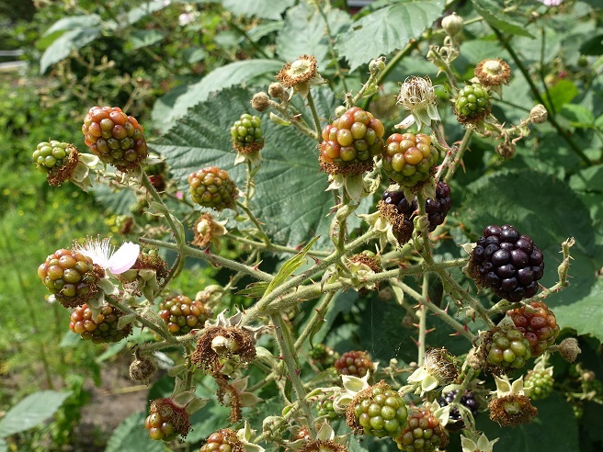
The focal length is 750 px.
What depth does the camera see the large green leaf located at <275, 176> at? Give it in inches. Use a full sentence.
The image puts the large green leaf located at <275, 176> at a depth of 10.9 in.
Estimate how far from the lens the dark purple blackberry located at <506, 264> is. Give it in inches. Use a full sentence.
By my estimate, the dark purple blackberry located at <506, 264> is 7.7 in from the camera.
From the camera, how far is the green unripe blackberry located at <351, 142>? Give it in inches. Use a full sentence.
By my estimate, the green unripe blackberry located at <351, 142> is 7.1 in from the camera.
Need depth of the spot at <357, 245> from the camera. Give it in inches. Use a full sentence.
In this image, the depth of the spot at <357, 245> is roughly 8.0 in.
